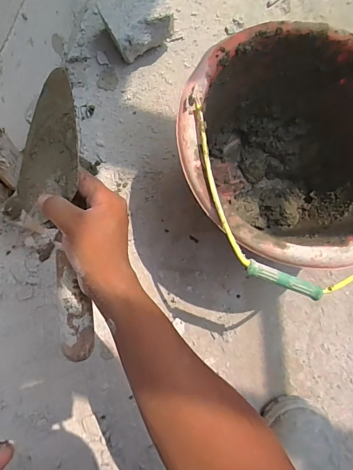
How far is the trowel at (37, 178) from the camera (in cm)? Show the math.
Endpoints: (53, 69), (77, 361)
Real size ≈ 29.8 cm
Size in the image = sqrt((77 - 53)^2 + (361 - 69)^2) = 293 px
Focal length ≈ 360 px
Depth = focal length * real size / size in the image = 360 * 29.8 / 293 = 36.6 cm
